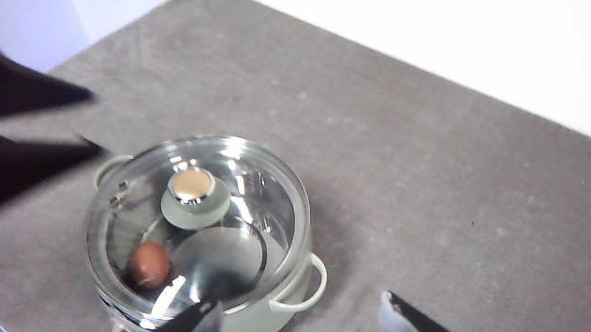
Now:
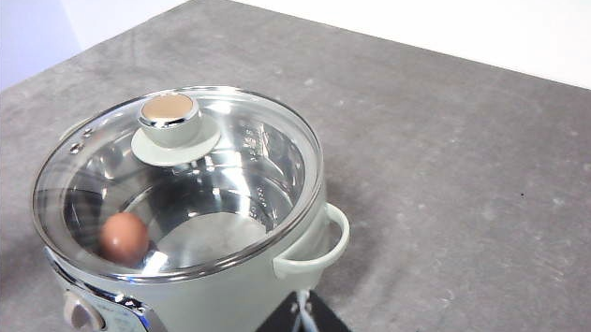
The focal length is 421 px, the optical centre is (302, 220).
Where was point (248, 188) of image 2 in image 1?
[249, 214]
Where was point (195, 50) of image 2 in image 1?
[197, 52]
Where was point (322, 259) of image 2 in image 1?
[305, 304]
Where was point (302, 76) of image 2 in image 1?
[297, 88]
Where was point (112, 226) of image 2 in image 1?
[140, 256]
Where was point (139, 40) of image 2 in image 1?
[143, 36]
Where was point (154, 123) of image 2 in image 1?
[180, 199]
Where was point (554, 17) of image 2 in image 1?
[525, 54]
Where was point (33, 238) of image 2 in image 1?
[66, 248]
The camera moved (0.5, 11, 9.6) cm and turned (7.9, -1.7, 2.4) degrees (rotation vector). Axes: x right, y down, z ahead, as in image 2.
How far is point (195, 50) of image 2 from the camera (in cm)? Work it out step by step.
Same point in image 1: (197, 52)
Lens distortion: small
With the camera's turn undone = (197, 52) rotated by (-7.9, 1.7, -2.4) degrees = (209, 121)
Disparity in y = 121 - 50 = 71 px
Pixels from centre = 121 - 220 = -99 px
Depth = (focal length * move down - pixels from centre * move ahead) / disparity = (421 * 11 - (-99) * 9.6) / 71 = (4631 - (-950.4)) / 71 = 5581.4 / 71 = 78.6 cm
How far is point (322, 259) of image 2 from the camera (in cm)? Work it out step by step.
Same point in image 1: (305, 304)
Lens distortion: small
With the camera's turn undone = (305, 304) rotated by (-7.9, 1.7, -2.4) degrees = (323, 366)
Disparity in y = 366 - 259 = 107 px
Pixels from centre = 366 - 220 = 146 px
Depth = (focal length * move down - pixels from centre * move ahead) / disparity = (421 * 11 - 146 * 9.6) / 107 = (4631 - 1401.6) / 107 = 3229.4 / 107 = 30.2 cm
